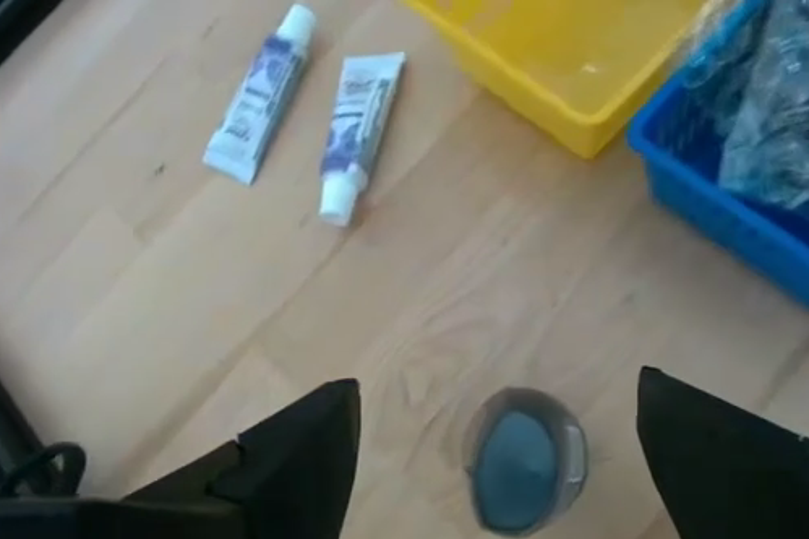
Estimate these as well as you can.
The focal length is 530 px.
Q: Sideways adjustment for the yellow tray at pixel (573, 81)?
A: right 5.1 centimeters
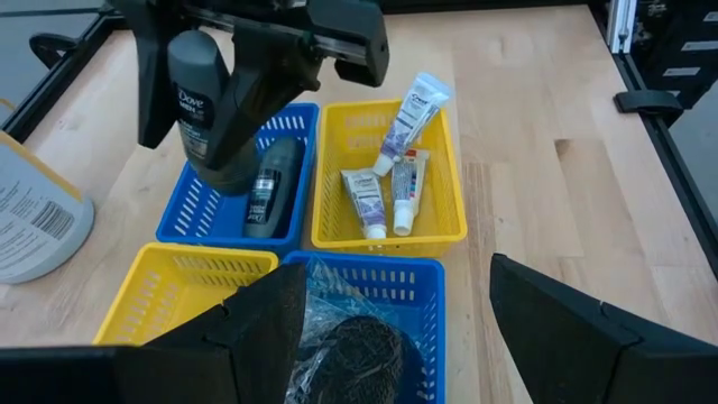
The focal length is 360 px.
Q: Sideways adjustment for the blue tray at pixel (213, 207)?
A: left 15.4 centimeters
